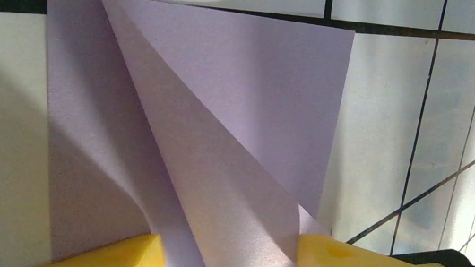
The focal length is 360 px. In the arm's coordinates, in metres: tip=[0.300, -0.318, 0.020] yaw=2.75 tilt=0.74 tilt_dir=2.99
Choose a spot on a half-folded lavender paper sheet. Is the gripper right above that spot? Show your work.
Half-folded lavender paper sheet: at (241, 110)
Spot straight below the gripper: (226, 250)
Gap right in the picture ≈ 0.015 m
Gap up in the picture ≈ 0.033 m
Picture right, in the arm's axes = (cos(yaw), sin(yaw)) = (cos(2.75), sin(2.75)) = (-0.924, 0.382)
Picture up, in the arm's axes = (-sin(yaw), cos(yaw)) = (-0.382, -0.924)
Move = gap right × picture right + gap up × picture up = 0.015 × (-0.924, 0.382) + 0.033 × (-0.382, -0.924) = (-0.026, -0.025) m
New position = tip + move = (0.300, -0.318) + (-0.026, -0.025) = (0.274, -0.343) m
Distance to move = √((-0.026)² + (-0.025)²) = 0.036 m
Lined up (within 0.02 m)? 0.036 ≥ 0.02, so no
